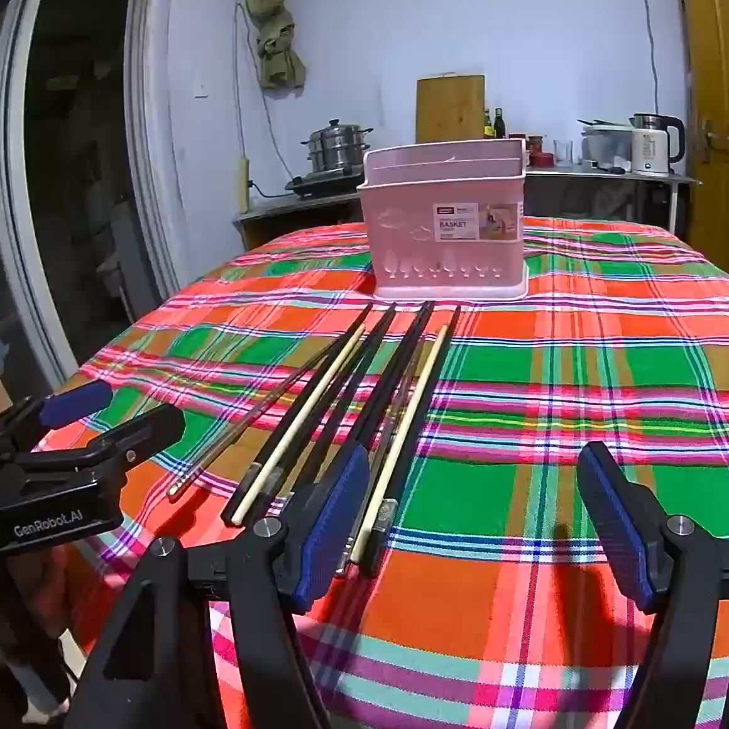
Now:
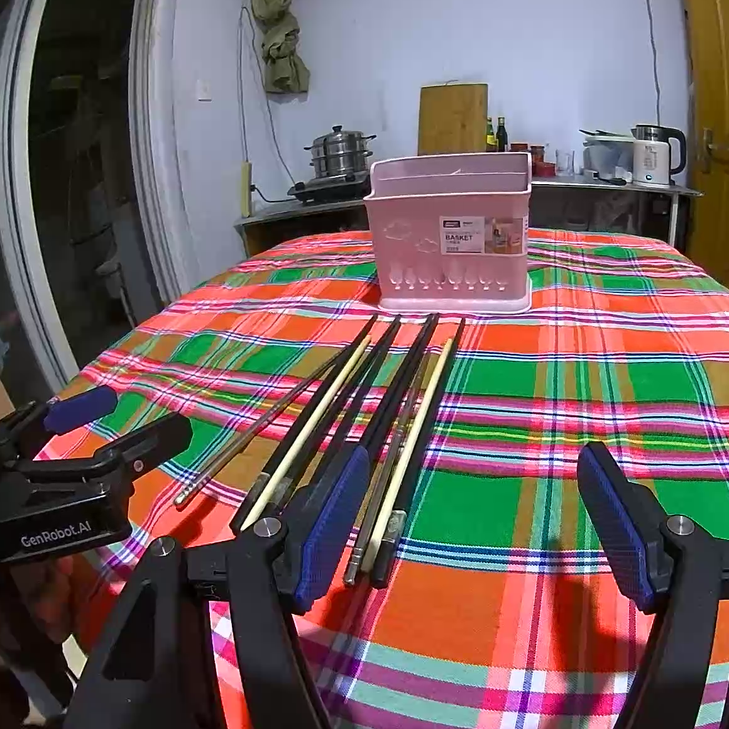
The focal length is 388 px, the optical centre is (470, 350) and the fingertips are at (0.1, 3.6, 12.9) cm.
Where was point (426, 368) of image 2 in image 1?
[420, 355]
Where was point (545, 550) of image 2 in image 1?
[539, 539]
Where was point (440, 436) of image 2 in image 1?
[434, 423]
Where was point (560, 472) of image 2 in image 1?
[556, 458]
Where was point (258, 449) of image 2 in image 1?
[251, 439]
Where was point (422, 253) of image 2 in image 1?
[416, 241]
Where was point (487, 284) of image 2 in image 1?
[483, 271]
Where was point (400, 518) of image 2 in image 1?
[391, 506]
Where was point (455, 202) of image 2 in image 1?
[448, 188]
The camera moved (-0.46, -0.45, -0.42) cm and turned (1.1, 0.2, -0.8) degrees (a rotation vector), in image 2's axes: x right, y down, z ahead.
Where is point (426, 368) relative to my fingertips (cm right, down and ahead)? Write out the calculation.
Match in image 1: (420, 355)
Lens distortion: small
Without the rotation = (420, 355) rotated by (-1.1, -0.2, 0.8) degrees = (418, 362)
Parallax in x = 418 - 426 = -8 px, too small to triangulate
Estimated depth ≈ 27.0 cm
Right of the camera = (x - centre x) × depth / focal length = (426 - 470) × 27.0 / 388 = -3.1 cm
Down from the camera = (y - centre y) × depth / focal length = (368 - 350) × 27.0 / 388 = 1.3 cm
From the fingertips = (right, down, depth) - fingertips = (-3.1, 1.3, 27.0) - (0.1, 3.6, 12.9) = (-3.2, -2.3, 14.1) cm
Would the fingertips close on that exact spot? no
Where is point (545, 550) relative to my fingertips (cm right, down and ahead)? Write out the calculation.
Match in image 1: (539, 539)
Lens distortion: too large to triangulate
Estimated depth ≈ 14.3 cm
Right of the camera ≈ 3.1 cm
Down from the camera ≈ 8.3 cm
From the fingertips = (right, down, depth) - fingertips = (3.1, 8.3, 14.3) - (0.1, 3.6, 12.9) = (3.0, 4.7, 1.4) cm
Would the fingertips close on that exact spot? no
